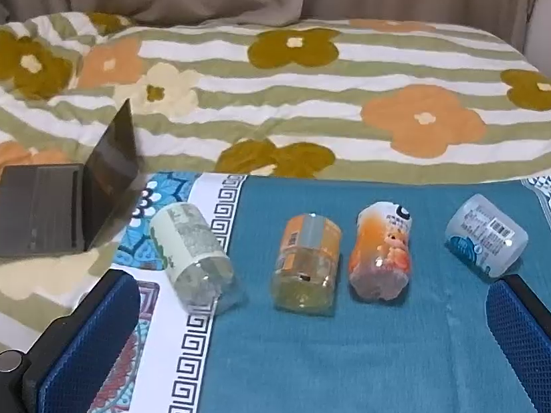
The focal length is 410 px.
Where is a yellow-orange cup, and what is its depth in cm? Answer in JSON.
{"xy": [307, 264], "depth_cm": 35.7}
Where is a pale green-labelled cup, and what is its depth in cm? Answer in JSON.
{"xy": [193, 256], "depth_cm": 35.4}
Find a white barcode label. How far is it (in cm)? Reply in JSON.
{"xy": [486, 236], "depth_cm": 38.6}
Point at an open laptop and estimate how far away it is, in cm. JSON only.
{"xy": [65, 196], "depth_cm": 75.0}
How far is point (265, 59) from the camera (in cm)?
113.3
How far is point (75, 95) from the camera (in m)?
1.02
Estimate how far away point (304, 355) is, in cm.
34.5
